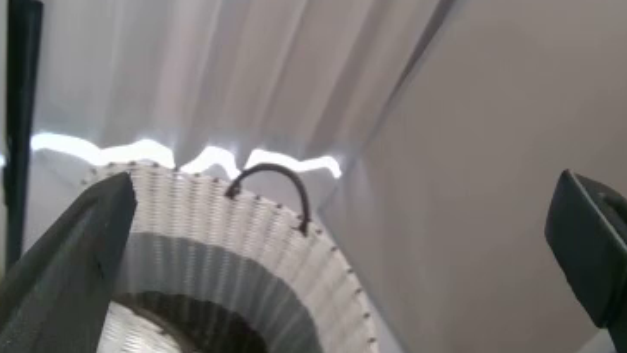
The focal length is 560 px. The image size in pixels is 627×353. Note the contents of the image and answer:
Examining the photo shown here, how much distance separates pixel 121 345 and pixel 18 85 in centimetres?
34.0

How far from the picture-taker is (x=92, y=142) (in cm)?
153.8

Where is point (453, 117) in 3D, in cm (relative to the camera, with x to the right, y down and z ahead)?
(34.7, -14.3, 137.6)

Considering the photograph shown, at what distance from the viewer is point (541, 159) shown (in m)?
1.165

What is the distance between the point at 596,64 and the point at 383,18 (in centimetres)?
67.2

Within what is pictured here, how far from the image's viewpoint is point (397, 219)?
4.888ft

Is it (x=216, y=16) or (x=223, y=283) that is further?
(x=216, y=16)

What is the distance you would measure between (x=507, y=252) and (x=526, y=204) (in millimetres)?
113

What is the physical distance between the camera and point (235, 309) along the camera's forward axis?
1.059 metres

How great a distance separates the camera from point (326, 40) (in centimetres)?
159.5

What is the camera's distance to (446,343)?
51.40 inches

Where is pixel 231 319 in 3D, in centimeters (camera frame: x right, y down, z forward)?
(-15.8, 27.9, 106.5)

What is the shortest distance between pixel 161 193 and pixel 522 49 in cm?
84.1

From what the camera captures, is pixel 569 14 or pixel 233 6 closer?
pixel 569 14

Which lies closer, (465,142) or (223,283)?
(223,283)

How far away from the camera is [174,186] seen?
0.927m

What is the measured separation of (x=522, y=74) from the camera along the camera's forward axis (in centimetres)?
122.9

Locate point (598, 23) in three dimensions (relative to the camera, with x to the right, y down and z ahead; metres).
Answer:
(0.560, -0.300, 1.100)

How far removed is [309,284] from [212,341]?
0.864 ft

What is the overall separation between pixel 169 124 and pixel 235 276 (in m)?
0.717

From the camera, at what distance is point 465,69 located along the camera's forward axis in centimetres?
136.3
